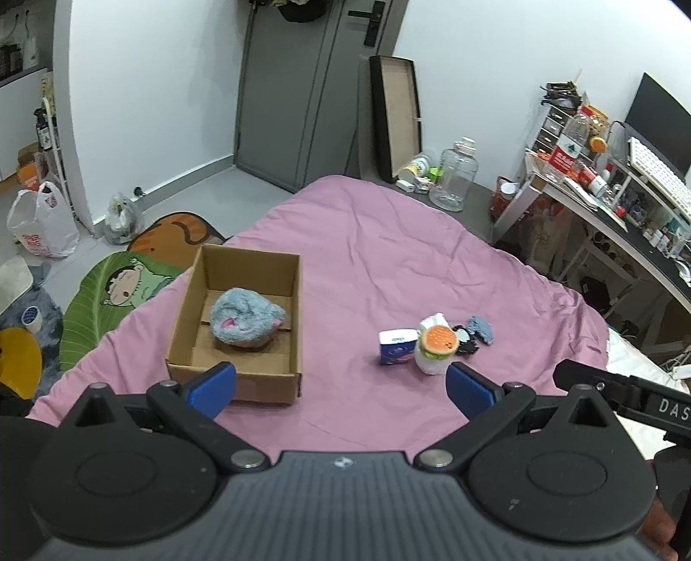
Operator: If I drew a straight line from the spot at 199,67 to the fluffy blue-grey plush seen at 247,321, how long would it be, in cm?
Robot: 135.7
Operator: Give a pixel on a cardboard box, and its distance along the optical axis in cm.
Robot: 185,327, 37.5 cm
